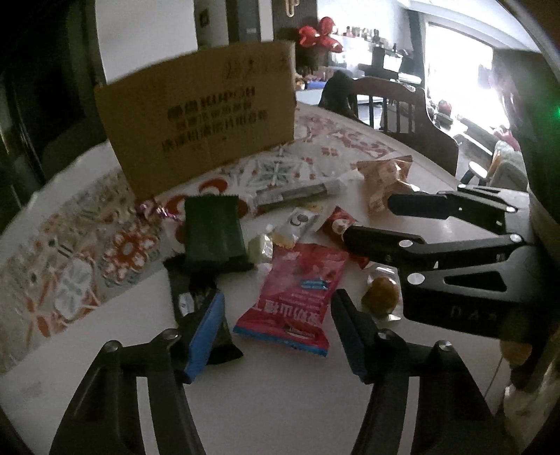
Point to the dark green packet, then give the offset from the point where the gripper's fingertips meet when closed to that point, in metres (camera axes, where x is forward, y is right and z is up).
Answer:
(212, 231), offset (0.034, -0.051, 0.040)

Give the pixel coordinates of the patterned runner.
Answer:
(88,259)

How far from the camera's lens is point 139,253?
6.87 inches

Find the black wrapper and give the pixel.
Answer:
[196, 308]

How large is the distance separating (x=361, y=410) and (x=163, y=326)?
145 millimetres

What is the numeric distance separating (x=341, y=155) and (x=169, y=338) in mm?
279

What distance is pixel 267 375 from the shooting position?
4.41 inches

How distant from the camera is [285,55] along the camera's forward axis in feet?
0.608

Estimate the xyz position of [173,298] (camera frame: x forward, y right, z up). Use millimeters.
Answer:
(136, -73, -42)

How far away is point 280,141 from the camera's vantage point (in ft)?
0.923

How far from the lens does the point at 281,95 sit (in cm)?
22.6

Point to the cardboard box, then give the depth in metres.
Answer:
(196,116), 0.191 metres

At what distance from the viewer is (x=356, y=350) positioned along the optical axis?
7.2 centimetres

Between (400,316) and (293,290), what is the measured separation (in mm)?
82

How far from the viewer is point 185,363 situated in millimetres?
63

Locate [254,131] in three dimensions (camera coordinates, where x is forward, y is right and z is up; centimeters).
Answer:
(24.6, -2.9, 13.4)

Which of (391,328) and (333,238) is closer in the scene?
(391,328)

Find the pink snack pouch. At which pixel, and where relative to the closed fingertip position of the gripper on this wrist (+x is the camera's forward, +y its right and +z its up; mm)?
(298, 298), offset (-7, 12, -1)

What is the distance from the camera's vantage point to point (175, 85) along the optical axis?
153mm

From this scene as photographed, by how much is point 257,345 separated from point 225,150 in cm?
21.9

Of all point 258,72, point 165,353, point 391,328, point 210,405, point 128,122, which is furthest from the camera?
point 258,72
